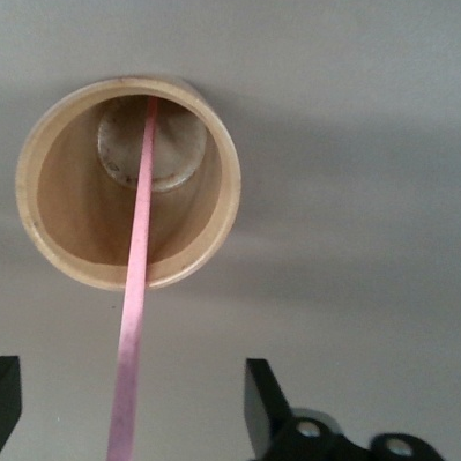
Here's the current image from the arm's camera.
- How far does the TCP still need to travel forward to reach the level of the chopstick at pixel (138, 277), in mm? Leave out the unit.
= 9
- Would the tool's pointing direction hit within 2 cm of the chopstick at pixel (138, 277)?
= no
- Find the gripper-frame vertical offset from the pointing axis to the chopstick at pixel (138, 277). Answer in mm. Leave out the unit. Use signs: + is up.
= 34
